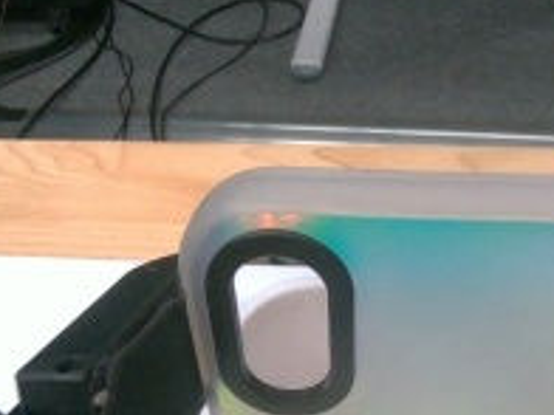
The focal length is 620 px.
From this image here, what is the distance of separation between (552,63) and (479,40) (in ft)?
0.588

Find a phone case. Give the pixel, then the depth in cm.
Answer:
(462, 396), 7.8 cm

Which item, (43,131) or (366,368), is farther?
(43,131)

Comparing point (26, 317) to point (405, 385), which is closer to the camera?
point (405, 385)

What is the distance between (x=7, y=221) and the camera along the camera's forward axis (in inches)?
13.35

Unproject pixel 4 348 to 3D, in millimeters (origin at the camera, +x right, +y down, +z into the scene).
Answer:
(-108, 58, 265)

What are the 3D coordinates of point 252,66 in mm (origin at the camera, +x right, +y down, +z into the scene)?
(-47, -318, 1450)

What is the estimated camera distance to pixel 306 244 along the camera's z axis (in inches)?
2.83

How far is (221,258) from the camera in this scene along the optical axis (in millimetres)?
75

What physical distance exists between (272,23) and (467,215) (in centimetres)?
154.1

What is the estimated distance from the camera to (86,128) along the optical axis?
139.6 cm

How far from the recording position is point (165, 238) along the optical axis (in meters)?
0.314

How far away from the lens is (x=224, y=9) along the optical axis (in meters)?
1.604

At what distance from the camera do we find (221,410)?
0.280 feet

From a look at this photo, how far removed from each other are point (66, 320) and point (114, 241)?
58 mm

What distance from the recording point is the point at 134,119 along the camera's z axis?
4.555 ft

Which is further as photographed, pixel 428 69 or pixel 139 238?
pixel 428 69
